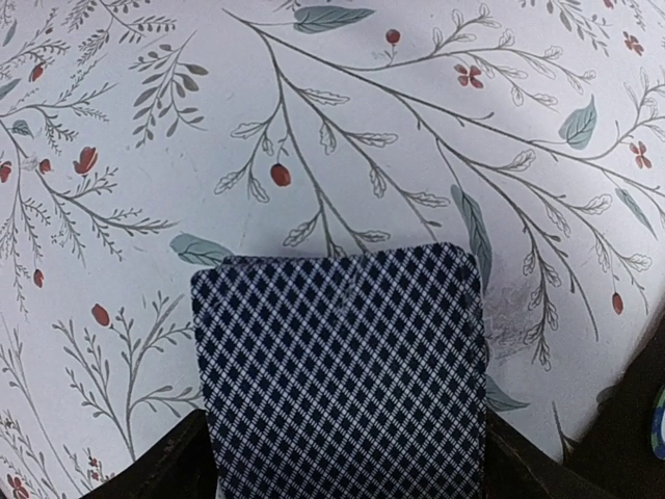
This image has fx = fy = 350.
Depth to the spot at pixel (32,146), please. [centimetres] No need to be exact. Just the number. 11
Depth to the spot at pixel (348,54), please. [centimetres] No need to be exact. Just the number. 12
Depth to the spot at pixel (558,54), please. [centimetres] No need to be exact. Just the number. 12
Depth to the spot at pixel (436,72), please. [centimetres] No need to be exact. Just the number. 12
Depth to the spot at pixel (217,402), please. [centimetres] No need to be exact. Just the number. 7
